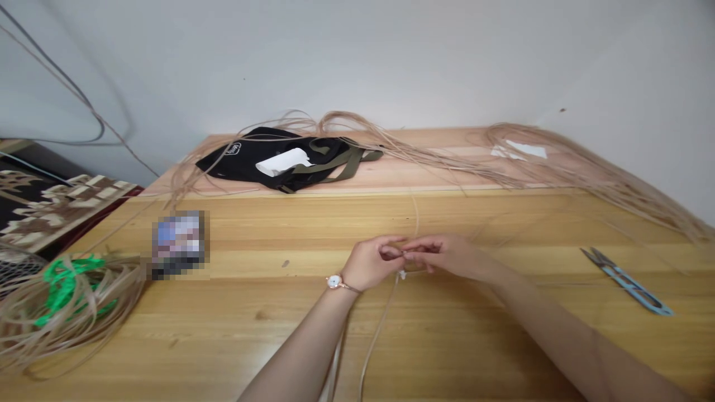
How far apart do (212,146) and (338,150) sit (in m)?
0.418

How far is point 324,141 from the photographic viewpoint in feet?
1.741

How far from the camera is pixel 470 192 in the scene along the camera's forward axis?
404 mm

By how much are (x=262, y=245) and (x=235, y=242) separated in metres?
0.057

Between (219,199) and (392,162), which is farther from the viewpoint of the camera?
(392,162)

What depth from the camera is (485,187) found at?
16.31 inches

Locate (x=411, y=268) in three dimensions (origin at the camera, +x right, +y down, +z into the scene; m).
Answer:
(0.086, 0.136, 0.272)

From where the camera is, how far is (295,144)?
0.517 metres

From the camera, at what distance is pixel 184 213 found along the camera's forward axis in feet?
1.249

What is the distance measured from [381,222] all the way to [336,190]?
0.152 metres

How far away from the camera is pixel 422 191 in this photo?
1.350ft

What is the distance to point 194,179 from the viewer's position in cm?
45.9

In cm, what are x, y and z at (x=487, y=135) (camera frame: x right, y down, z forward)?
(41.7, -27.8, 55.9)

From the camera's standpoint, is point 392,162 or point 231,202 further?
point 392,162

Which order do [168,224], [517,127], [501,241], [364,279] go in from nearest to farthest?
[364,279] → [501,241] → [168,224] → [517,127]

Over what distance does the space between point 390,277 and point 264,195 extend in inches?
13.67

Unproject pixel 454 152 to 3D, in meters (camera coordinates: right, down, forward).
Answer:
(0.285, -0.188, 0.508)

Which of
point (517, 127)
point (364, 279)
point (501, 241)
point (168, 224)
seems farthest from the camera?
point (517, 127)

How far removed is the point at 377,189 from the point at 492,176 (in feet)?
0.937

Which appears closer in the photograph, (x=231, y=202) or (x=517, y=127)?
(x=231, y=202)

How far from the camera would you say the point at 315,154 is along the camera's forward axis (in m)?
0.499

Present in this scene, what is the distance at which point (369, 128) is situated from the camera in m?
0.578

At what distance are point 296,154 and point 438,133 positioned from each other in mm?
462
